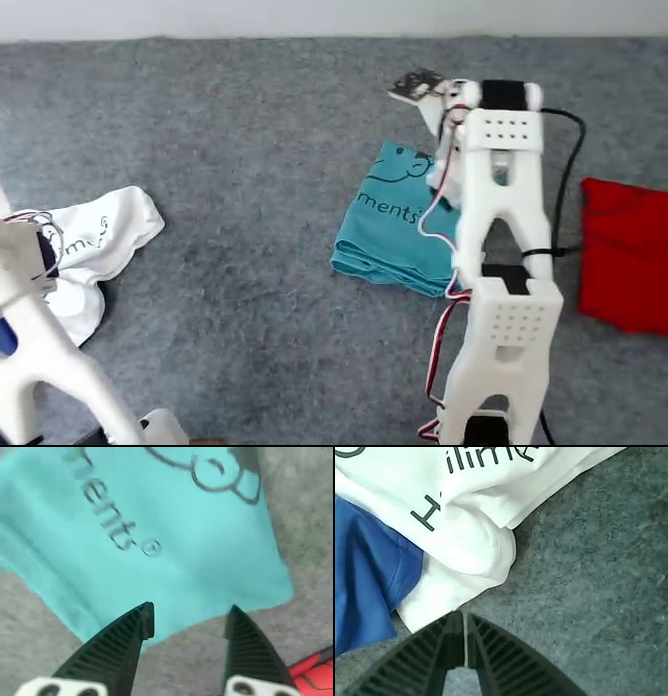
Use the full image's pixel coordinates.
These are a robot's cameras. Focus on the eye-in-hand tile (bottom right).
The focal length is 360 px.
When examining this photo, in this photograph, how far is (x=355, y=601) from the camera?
21.8cm

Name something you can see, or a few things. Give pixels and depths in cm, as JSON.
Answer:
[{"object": "white shirt", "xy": [470, 459], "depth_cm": 20.3}]

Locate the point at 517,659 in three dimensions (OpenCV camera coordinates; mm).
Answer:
(5, 26, 105)

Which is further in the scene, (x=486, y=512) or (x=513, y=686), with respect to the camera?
(x=486, y=512)

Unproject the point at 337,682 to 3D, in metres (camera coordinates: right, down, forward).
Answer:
(-0.122, 0.083, 0.265)

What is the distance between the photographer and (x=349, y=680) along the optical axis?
0.264m

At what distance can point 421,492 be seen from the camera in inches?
8.62

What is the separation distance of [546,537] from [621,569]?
0.177 feet

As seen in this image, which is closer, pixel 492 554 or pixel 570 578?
pixel 492 554

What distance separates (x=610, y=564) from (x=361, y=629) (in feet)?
0.551

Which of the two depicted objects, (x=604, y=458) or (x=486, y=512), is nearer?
(x=486, y=512)

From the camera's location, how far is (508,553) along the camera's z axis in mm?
221

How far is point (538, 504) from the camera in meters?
0.238

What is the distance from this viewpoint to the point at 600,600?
9.83 inches

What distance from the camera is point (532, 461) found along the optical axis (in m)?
0.213

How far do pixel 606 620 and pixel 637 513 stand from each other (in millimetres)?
75

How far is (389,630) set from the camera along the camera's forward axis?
23.3 cm

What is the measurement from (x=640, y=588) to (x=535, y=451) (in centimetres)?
11.6
